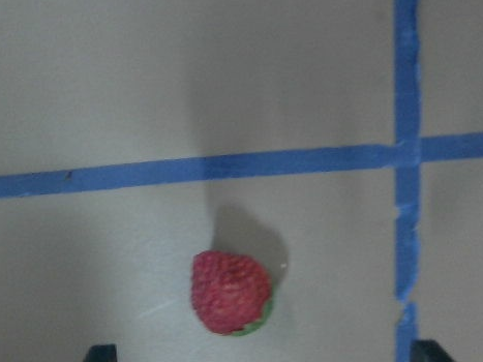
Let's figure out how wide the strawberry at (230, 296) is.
About 0.031 meters
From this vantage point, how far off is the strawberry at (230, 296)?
About 0.175 meters
